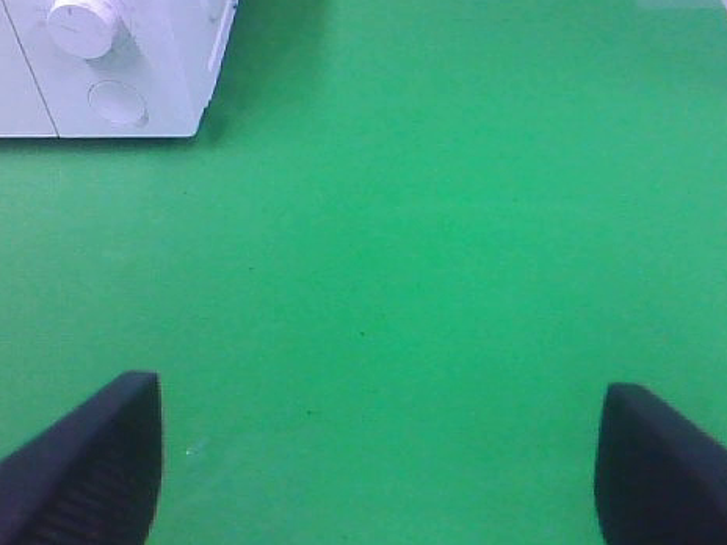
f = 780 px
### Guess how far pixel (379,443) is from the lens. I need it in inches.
15.2 inches.

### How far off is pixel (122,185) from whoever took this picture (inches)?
20.1 inches.

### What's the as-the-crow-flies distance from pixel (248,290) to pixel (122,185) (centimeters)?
12.6 centimeters.

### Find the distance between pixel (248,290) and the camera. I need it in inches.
17.8 inches.

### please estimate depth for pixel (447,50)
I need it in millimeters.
593 millimeters.

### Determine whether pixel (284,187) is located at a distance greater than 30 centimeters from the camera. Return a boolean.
True

